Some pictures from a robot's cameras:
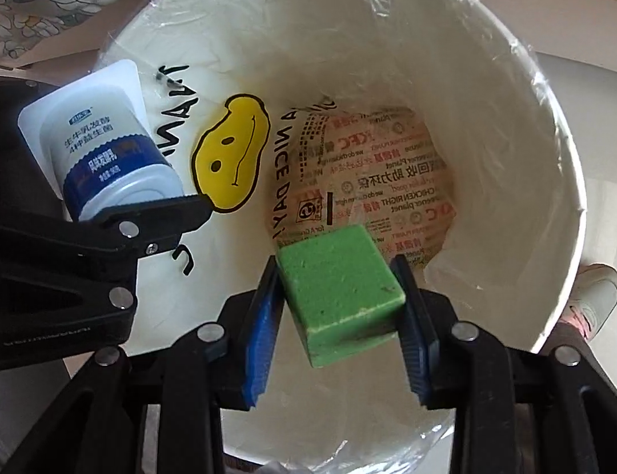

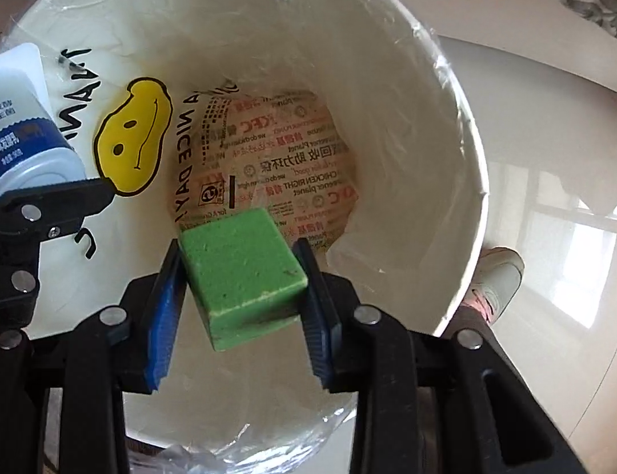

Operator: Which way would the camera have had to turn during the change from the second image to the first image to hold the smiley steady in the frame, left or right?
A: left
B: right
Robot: B
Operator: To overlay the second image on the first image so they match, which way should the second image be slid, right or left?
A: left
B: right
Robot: B
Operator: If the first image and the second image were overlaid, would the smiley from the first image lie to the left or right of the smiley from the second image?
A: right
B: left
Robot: A
